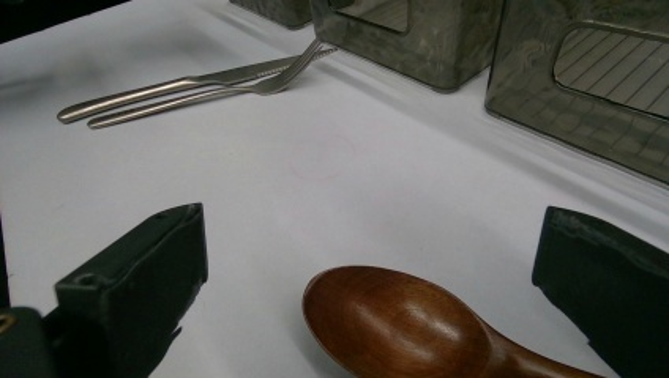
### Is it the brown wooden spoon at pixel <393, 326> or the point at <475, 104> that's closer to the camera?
the brown wooden spoon at pixel <393, 326>

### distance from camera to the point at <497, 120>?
approx. 19.9 cm

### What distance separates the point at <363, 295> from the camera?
approx. 12.2 cm

